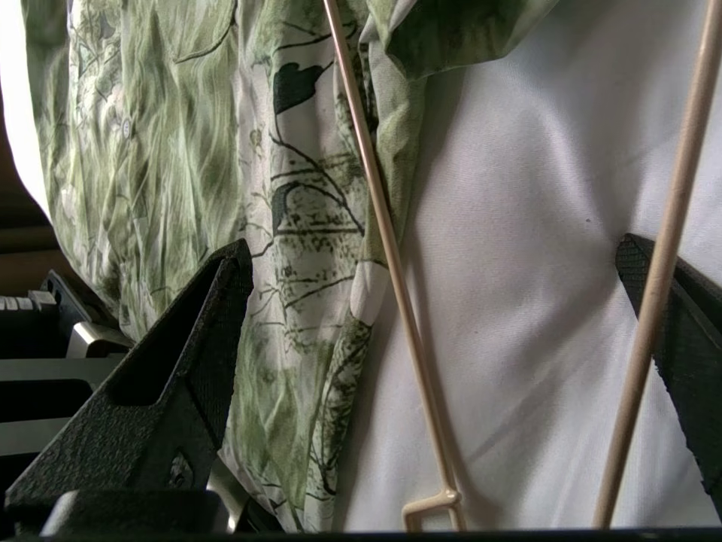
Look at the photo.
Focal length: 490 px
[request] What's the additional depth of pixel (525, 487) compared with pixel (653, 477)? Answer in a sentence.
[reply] Taking pixel (653, 477) as the reference, pixel (525, 487) is farther away by 2.7 cm.
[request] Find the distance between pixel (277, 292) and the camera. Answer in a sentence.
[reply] The range from the camera to pixel (277, 292) is 21.1 cm.
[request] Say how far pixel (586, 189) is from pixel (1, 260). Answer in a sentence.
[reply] The segment joining pixel (586, 189) and pixel (1, 260) has a length of 150.6 cm.
